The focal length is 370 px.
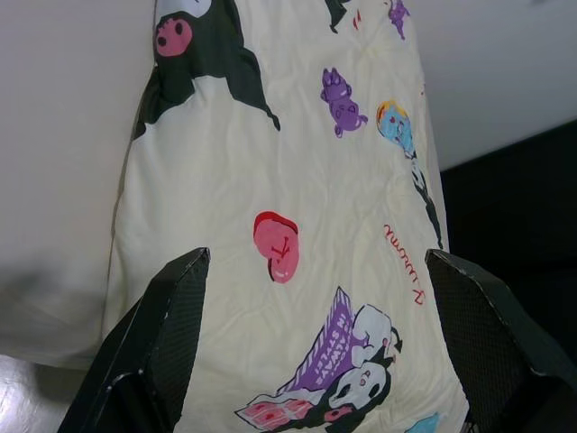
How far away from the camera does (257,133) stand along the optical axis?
385 millimetres

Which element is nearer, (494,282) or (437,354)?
(494,282)

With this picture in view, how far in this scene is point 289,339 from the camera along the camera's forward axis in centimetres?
35.8

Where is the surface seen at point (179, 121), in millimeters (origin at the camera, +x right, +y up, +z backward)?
(-100, 77, -317)

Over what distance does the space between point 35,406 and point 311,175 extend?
1.843ft

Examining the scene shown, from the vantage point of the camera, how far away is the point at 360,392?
0.449 m

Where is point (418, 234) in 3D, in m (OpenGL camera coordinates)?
(0.231, -0.050, -0.638)

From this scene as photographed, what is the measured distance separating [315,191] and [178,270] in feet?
1.197

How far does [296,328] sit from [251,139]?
0.204m

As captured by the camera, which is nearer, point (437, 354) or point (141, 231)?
point (141, 231)

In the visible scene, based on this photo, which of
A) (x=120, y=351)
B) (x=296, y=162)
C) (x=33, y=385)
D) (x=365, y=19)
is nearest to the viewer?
(x=120, y=351)

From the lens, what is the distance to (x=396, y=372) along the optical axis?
0.507 m

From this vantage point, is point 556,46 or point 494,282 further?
point 556,46

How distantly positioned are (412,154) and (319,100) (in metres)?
0.305

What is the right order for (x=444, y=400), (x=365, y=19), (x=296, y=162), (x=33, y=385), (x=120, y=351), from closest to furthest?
(x=120, y=351) < (x=296, y=162) < (x=33, y=385) < (x=444, y=400) < (x=365, y=19)

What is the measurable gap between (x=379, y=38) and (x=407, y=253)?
452mm

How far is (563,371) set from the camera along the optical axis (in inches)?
2.45

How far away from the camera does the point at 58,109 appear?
275mm

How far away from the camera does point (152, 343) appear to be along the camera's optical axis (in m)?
0.069

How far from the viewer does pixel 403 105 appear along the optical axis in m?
0.753

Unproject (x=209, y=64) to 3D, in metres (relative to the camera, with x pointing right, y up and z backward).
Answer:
(-0.079, 0.138, -0.342)

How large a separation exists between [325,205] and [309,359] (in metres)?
0.187

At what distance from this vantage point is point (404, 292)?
0.550 m
